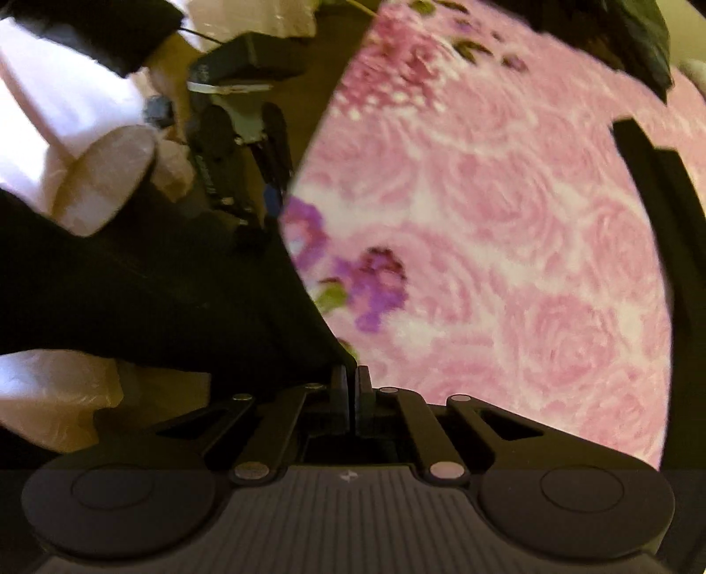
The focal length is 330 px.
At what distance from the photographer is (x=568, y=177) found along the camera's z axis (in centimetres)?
26.0

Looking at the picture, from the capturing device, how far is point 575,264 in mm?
233

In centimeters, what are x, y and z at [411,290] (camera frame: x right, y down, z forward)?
(3.8, -0.9, 22.6)

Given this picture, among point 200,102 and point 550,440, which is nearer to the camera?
point 550,440

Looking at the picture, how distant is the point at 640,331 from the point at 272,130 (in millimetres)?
372

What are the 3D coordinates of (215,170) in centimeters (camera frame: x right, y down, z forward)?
(-9.8, -9.3, 20.3)

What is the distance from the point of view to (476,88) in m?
0.288

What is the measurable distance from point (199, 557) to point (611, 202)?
39.0 cm

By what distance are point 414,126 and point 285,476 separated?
0.958 ft

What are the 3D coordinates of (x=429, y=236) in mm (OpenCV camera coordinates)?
(54, -50, 237)

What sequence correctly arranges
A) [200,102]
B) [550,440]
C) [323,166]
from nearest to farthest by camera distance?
1. [550,440]
2. [200,102]
3. [323,166]

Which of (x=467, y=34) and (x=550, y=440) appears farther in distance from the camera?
(x=467, y=34)

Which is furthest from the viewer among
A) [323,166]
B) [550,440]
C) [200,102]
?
[323,166]

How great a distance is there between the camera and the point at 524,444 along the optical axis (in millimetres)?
62

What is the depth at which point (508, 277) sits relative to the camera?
22.9cm

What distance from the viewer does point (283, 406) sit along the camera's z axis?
0.087m

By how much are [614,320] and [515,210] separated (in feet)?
0.427

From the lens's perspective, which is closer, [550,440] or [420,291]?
[550,440]

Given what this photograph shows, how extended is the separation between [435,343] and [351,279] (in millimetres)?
72

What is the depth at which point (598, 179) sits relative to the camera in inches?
10.31

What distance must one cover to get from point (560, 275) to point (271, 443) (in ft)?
0.827

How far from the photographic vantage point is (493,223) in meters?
0.241

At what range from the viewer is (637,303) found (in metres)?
0.225
